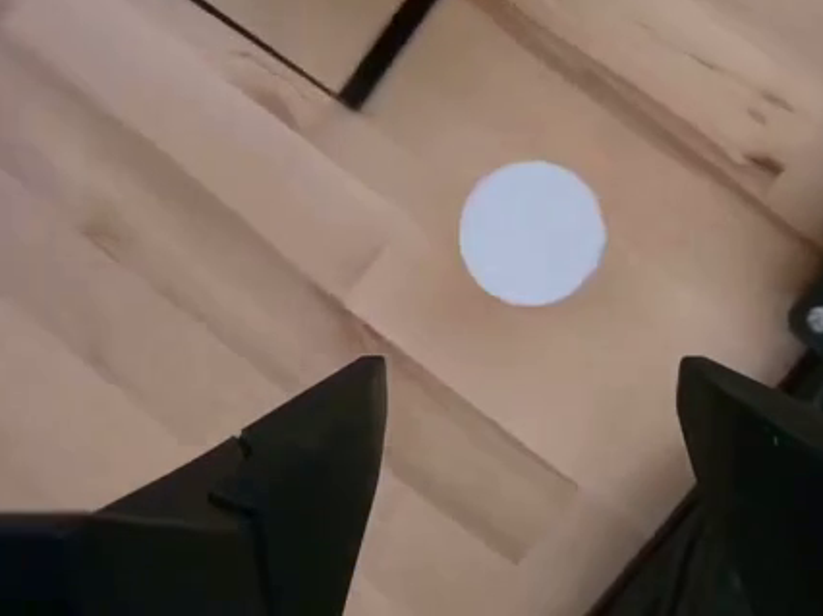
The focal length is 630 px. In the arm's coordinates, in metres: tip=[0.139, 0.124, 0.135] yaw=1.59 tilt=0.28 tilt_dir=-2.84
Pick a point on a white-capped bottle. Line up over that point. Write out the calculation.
White-capped bottle: pixel (530, 232)
Spot straight below the gripper: (534, 308)
Offset right in the picture: about -0.002 m
Offset up in the picture: about 0.023 m
Picture right, in the arm's axes = (cos(yaw), sin(yaw)) = (cos(1.59), sin(1.59)) = (-0.019, 1.000)
Picture up, in the arm's axes = (-sin(yaw), cos(yaw)) = (-1.000, -0.019)
Move = offset right * picture right + offset up * picture up = -0.002 * (-0.019, 1.000) + 0.023 * (-1.000, -0.019) = (-0.023, -0.002) m
New position = tip + move = (0.139, 0.124) + (-0.023, -0.002) = (0.116, 0.122) m
Distance to move = sqrt((-0.023)^2 + (-0.002)^2) = 0.023 m
Lined up to begin with (within 0.02 m)? 0.023 >= 0.02, so no
